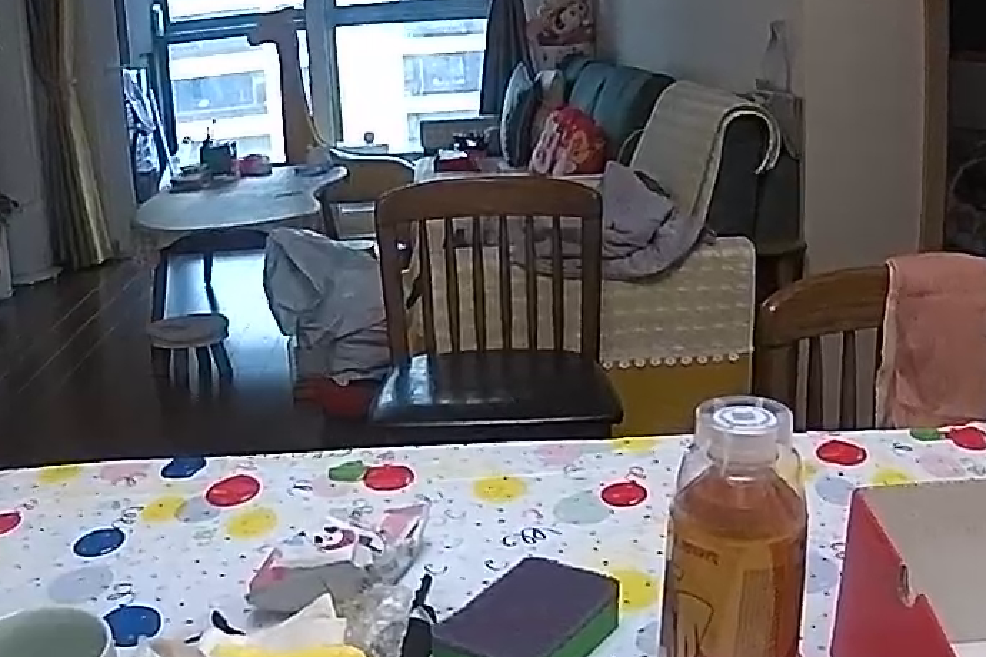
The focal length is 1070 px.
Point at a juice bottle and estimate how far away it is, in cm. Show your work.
Pixel: (736, 519)
Opposite edges: (665, 583), (802, 595)
Size in the image = sqrt((802 - 665)**2 + (595 - 583)**2) = 138 px
Real size ~ 6.1 cm
Depth = focal length * real size / size in the image = 1070 * 6.1 / 138 = 47.3 cm
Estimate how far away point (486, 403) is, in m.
1.849
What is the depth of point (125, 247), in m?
5.009
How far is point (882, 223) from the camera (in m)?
2.169
